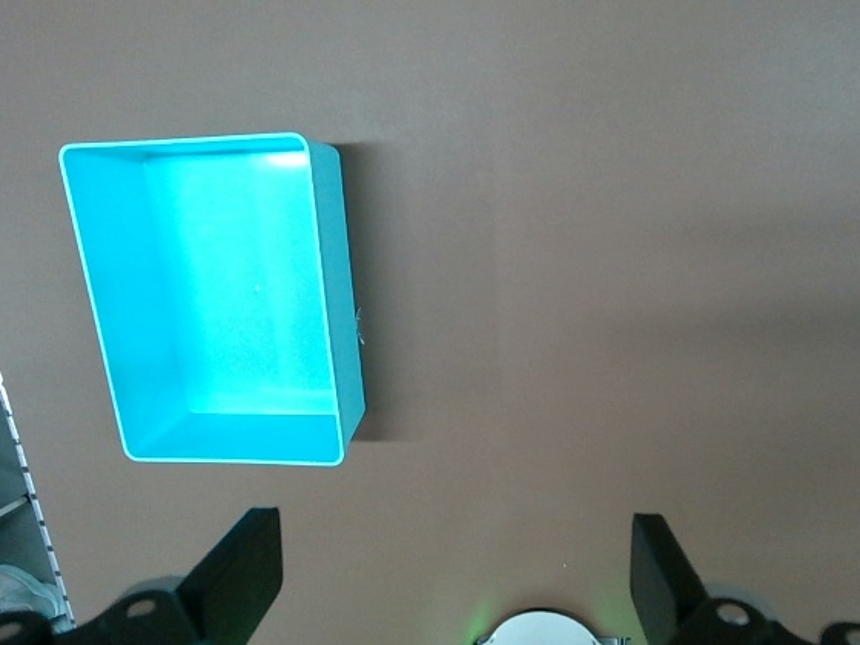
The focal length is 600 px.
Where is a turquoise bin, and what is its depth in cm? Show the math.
Position in the image: (211, 238)
Opposite edges: (94, 316), (350, 288)
Size in the image = √((350 - 94)² + (316 - 288)²) = 258 px
True size ≈ 25.4 cm
Depth = focal length · true size / size in the image = 600 · 25.4 / 258 = 59.1 cm
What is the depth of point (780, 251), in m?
0.594
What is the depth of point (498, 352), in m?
0.652
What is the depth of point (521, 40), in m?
0.568
